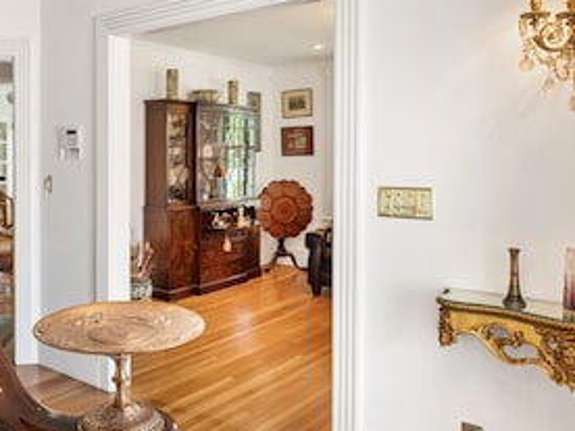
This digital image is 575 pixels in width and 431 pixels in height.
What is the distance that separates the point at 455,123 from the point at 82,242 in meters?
2.24

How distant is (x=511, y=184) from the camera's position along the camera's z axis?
6.79 ft

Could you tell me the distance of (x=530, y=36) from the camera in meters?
1.90

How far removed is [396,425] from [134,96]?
378 centimetres

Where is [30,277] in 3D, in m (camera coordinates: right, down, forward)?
(-1.70, 0.42, 3.46)

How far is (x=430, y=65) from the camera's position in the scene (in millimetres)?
2138

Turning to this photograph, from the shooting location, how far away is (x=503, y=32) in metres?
2.01

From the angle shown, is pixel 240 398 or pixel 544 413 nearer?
pixel 544 413

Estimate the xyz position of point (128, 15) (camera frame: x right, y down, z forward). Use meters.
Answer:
(-0.90, -1.13, 2.89)

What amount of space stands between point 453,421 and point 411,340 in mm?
293

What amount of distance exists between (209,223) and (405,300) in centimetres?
347

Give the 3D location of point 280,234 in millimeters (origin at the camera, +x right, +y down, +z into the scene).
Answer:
(-148, 188, 6734)

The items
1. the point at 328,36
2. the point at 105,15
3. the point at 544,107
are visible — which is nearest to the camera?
the point at 544,107

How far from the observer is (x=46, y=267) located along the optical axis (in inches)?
136

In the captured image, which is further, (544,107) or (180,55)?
(180,55)

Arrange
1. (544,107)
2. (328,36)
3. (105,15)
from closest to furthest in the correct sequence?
(544,107) < (105,15) < (328,36)

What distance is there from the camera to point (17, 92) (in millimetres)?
3253

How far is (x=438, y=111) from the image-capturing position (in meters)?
2.15

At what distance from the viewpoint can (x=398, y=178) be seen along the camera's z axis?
7.40 ft

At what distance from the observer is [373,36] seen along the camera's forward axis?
2220 mm

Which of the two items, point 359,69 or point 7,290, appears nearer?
point 359,69

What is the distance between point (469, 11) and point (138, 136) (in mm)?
3799

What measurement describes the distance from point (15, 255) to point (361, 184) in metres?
2.37
